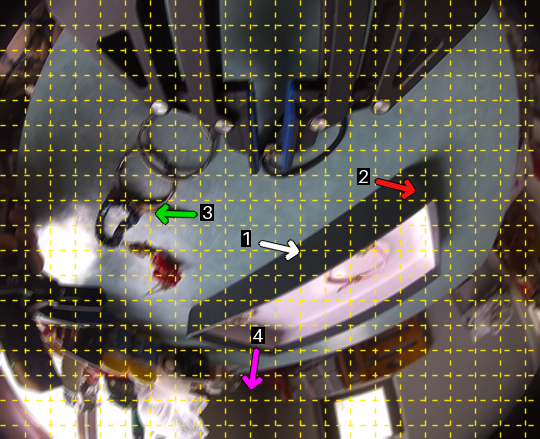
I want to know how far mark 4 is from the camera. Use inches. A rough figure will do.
41 inches.
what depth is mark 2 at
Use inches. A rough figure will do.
5 inches.
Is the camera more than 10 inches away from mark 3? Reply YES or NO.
NO.
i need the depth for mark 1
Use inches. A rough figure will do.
7 inches.
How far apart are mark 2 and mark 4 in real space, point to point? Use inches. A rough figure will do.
59 inches.
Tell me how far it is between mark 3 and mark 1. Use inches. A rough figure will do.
5 inches.
